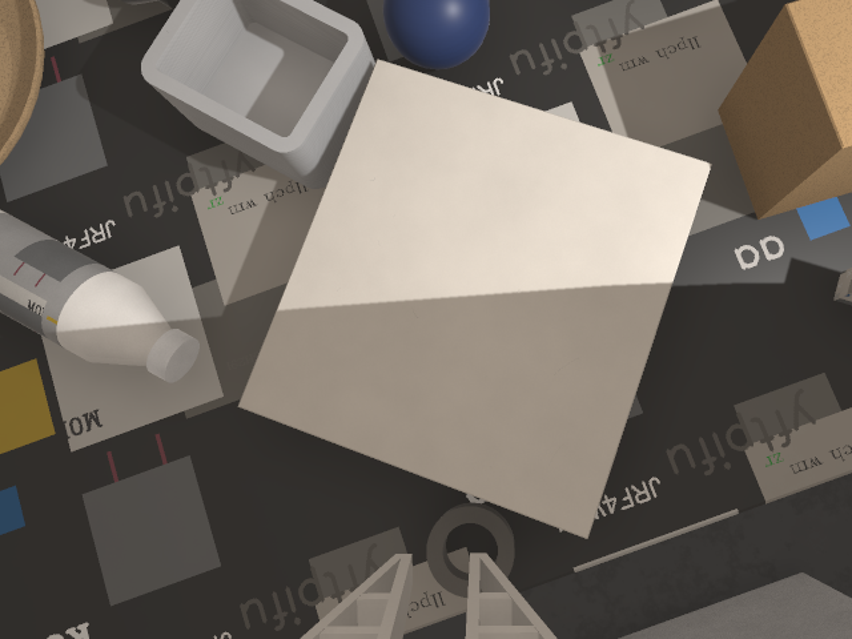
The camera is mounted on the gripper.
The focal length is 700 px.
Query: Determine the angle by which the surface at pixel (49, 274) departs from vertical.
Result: 68 degrees
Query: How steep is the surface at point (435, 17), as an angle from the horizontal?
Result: 37 degrees
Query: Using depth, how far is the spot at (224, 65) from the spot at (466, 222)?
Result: 21.0 cm
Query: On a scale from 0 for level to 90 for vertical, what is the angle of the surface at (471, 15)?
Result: 56 degrees
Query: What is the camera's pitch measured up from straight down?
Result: 11 degrees
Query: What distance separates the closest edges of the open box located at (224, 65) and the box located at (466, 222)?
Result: 0.5 cm
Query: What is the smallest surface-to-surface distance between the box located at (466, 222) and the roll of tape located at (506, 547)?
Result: 0.8 cm
